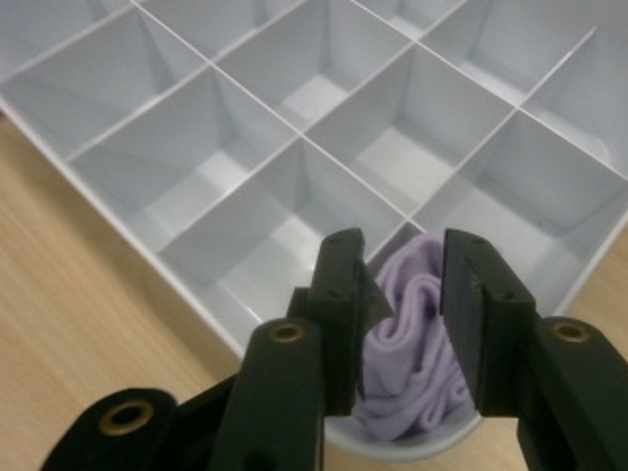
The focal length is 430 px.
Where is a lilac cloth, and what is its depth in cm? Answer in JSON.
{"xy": [413, 379], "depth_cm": 13.7}
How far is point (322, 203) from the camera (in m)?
0.223
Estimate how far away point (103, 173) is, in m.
0.194
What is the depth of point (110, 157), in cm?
19.1
